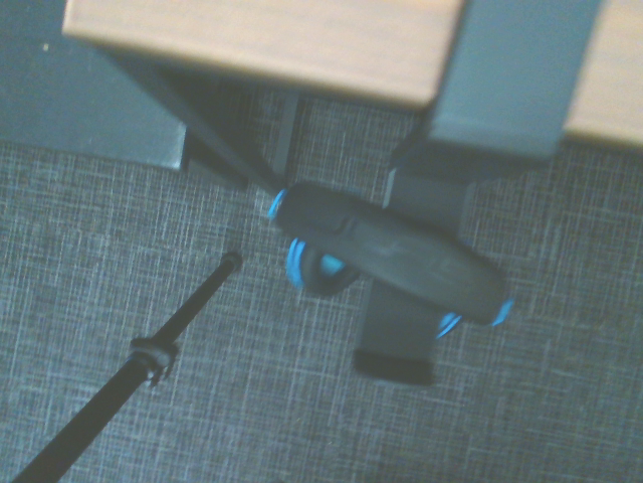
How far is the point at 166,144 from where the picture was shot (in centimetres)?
48.1

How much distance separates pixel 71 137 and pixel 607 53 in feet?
1.348

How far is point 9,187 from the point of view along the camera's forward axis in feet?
3.159

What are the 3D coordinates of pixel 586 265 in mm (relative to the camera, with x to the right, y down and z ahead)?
(405, 33, 941)

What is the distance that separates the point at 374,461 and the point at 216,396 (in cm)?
26.8

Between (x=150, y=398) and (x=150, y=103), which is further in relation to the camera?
(x=150, y=398)

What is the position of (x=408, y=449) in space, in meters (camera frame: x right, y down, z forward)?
(0.136, 0.323, 0.959)

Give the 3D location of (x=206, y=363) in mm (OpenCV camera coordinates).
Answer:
(-182, 190, 965)

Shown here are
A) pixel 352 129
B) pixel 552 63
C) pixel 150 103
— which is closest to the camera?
pixel 552 63

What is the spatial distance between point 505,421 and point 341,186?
446 millimetres

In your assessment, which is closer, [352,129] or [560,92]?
[560,92]

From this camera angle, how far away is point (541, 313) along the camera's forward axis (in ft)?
3.105

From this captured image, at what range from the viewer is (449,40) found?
0.595 feet

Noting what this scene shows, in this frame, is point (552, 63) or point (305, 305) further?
point (305, 305)

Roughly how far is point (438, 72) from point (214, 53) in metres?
0.068

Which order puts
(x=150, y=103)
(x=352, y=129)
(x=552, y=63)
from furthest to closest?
(x=352, y=129) > (x=150, y=103) > (x=552, y=63)

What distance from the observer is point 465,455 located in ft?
3.144

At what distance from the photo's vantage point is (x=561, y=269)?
0.942m

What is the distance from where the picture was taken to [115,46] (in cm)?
19.2

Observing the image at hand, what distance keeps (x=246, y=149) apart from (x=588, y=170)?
66.3 cm

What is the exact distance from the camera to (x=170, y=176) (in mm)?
951

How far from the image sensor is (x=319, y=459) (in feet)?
3.161

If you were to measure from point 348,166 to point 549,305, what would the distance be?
37.7 cm
